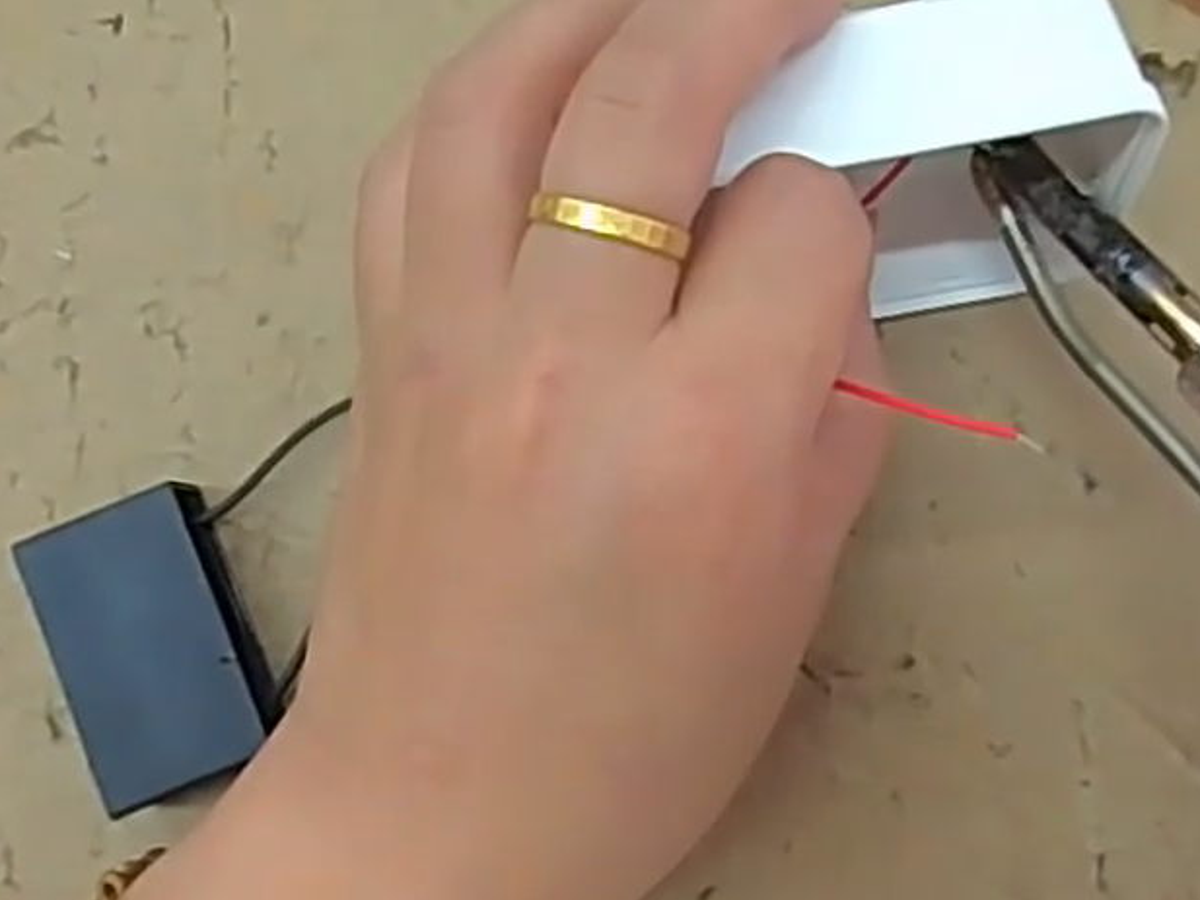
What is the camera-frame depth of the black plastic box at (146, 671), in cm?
23.3
